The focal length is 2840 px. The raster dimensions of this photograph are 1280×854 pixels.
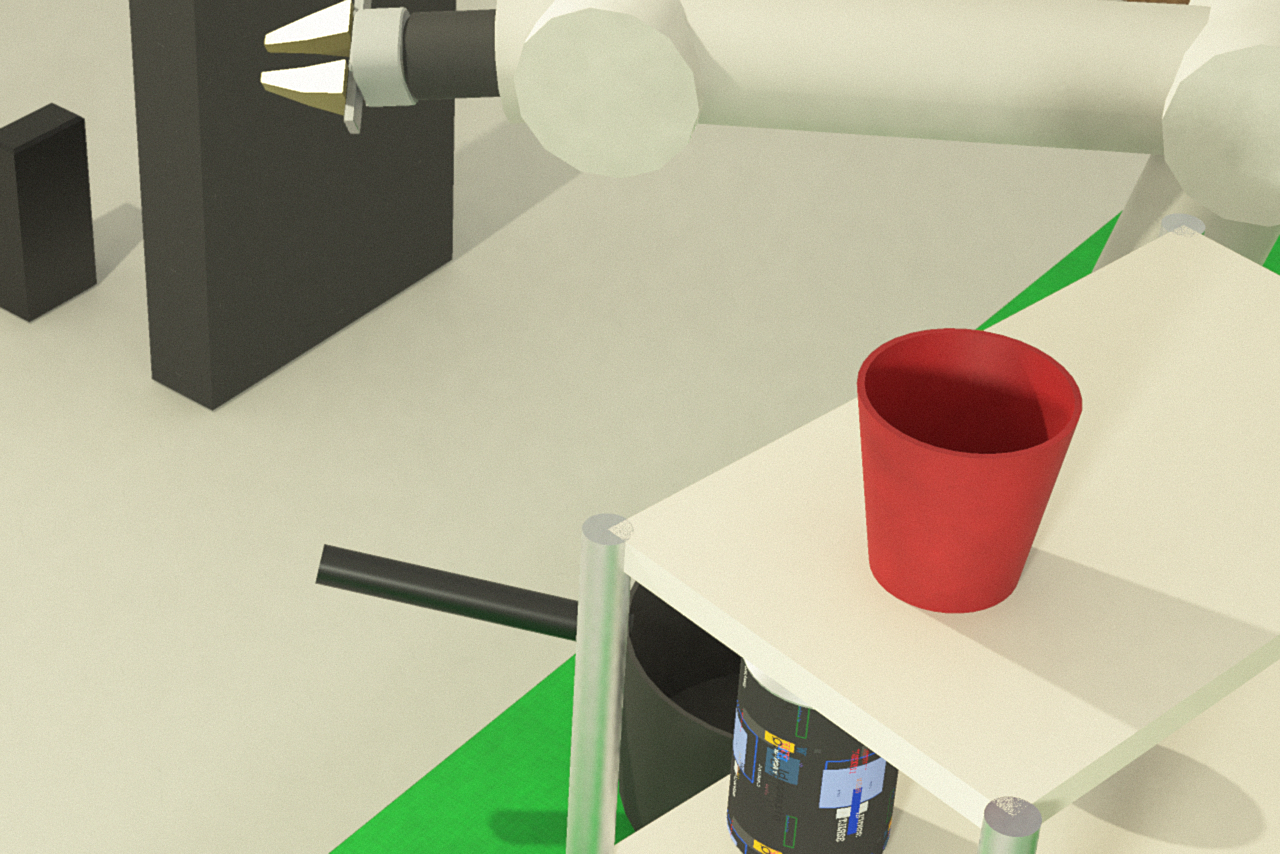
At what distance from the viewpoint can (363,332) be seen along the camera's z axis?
305.1 centimetres

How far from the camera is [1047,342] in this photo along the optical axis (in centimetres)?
128.1

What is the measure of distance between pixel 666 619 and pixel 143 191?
1.350m

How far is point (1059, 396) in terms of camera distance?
3.645 feet

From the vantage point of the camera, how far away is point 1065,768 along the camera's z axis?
3.450ft

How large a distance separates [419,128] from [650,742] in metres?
1.596

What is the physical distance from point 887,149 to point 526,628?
197.2 cm

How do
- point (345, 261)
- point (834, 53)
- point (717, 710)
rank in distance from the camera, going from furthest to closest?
point (345, 261)
point (717, 710)
point (834, 53)

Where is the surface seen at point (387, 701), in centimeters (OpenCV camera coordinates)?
(-22.9, 24.9, 257.3)

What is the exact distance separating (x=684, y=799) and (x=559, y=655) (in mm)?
1130

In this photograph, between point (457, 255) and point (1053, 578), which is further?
point (457, 255)

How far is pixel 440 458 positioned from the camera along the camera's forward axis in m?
2.875

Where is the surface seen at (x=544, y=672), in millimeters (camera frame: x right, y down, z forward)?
(-88, 226, 2616)

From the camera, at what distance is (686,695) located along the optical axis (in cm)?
165.8

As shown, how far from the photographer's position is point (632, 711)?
1529 millimetres

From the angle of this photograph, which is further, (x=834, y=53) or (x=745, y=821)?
(x=834, y=53)

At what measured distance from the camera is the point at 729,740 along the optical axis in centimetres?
146.7
